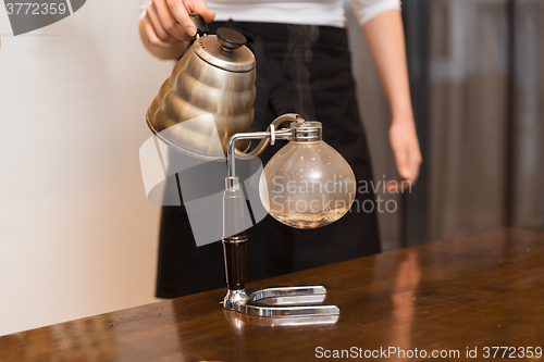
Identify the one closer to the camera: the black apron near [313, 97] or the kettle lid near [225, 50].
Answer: The kettle lid
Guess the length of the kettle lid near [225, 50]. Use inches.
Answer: 2.8 inches
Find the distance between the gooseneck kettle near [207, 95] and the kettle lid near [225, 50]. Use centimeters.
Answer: 5.7 centimeters
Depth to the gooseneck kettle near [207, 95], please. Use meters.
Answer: 0.908 meters
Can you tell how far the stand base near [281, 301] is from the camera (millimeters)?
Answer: 964 millimeters
